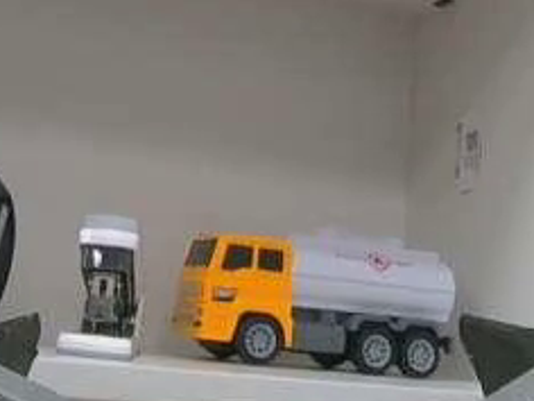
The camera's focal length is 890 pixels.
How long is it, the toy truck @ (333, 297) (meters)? about 0.20m
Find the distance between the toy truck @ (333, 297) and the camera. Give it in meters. about 0.61m
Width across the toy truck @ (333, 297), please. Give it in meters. about 0.08m
